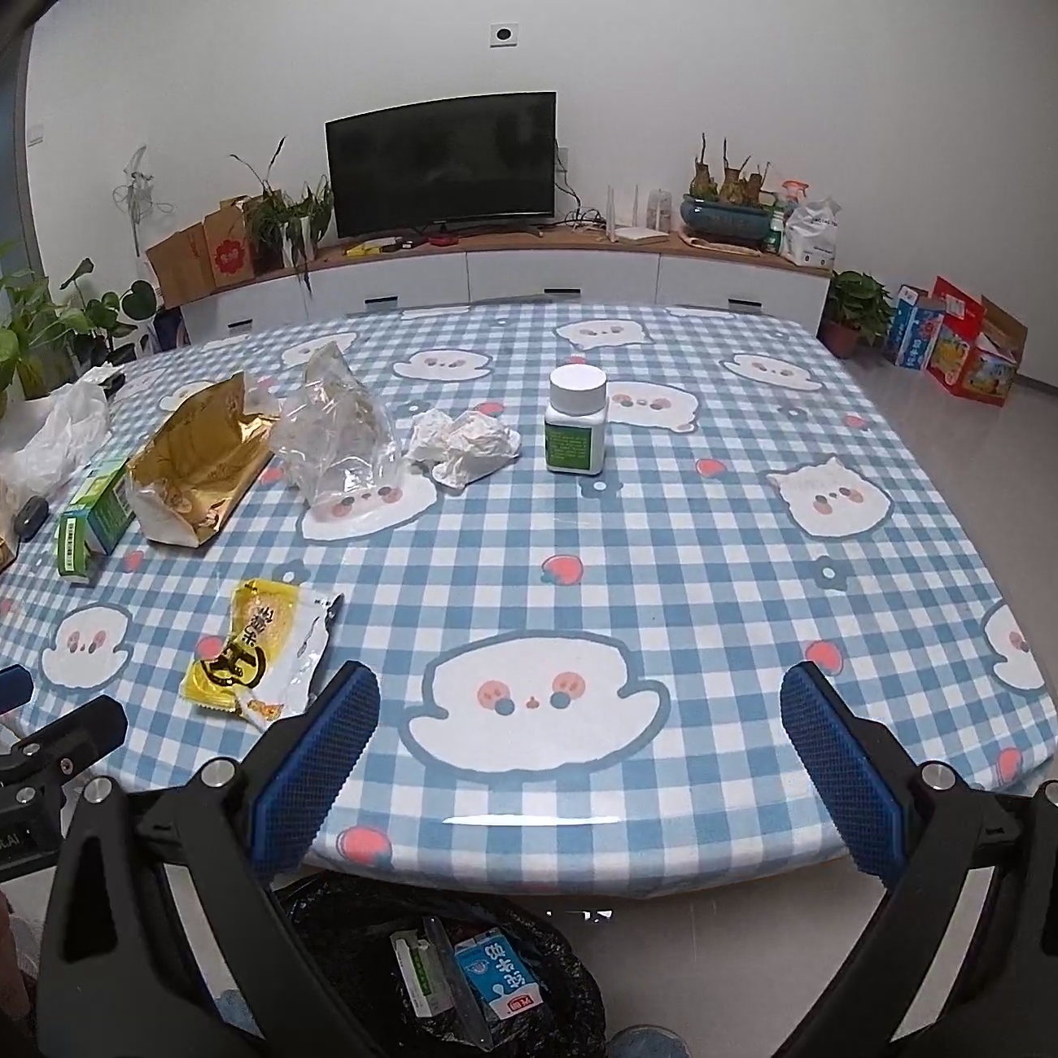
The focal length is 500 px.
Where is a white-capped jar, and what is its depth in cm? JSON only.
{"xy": [579, 387], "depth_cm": 30.9}
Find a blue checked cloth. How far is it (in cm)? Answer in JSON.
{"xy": [755, 526], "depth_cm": 32.2}
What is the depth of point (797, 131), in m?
1.164
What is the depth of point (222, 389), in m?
0.331
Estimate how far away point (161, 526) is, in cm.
26.7
